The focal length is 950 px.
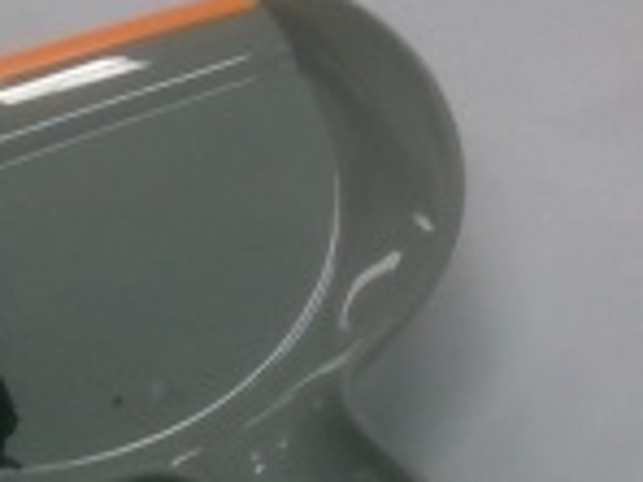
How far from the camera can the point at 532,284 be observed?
0.686ft

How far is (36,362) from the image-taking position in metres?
0.184

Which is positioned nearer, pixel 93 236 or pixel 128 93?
pixel 93 236

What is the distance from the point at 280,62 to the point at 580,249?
93 mm

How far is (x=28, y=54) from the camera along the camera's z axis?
0.810 ft

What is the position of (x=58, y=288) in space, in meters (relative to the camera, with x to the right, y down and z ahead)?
(-0.055, 0.010, 0.197)

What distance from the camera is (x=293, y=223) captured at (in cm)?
21.6

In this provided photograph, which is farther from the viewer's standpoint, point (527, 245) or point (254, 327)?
point (527, 245)

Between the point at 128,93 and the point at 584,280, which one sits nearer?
the point at 584,280

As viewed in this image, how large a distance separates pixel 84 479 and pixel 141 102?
106mm

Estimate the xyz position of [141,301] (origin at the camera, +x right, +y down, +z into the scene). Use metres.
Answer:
(-0.038, 0.013, 0.196)

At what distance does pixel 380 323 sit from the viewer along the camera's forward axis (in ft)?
0.640

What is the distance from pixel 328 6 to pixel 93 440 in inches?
5.05

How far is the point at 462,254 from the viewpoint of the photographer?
21.4 cm

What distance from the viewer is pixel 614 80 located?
0.867 feet

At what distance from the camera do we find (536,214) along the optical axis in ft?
0.736

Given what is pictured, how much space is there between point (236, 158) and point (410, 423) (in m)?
0.081

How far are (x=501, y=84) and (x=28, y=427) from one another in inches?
6.14

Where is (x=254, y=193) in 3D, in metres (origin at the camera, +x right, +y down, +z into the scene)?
(-0.016, -0.011, 0.221)

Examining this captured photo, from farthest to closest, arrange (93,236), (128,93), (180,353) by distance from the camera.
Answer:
1. (128,93)
2. (93,236)
3. (180,353)

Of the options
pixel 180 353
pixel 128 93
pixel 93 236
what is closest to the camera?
pixel 180 353

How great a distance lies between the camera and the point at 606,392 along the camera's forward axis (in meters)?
0.190

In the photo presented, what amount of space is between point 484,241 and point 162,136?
82 mm
